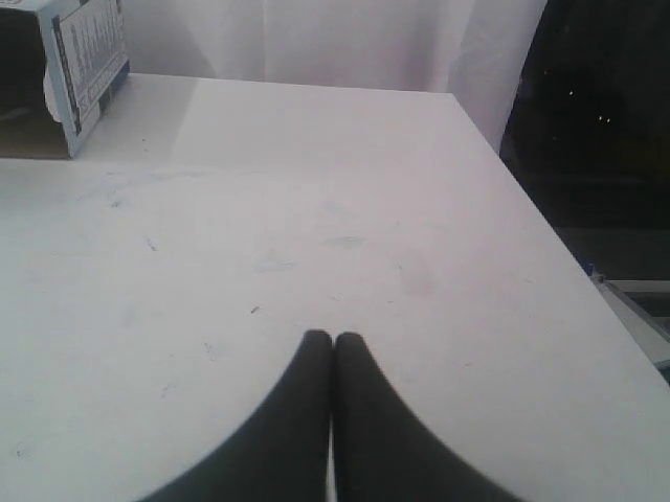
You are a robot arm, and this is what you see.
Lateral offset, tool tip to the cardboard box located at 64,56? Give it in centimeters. left by 23.0 centimeters
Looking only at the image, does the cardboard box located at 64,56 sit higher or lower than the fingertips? higher
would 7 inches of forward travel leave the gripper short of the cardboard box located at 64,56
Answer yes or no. yes
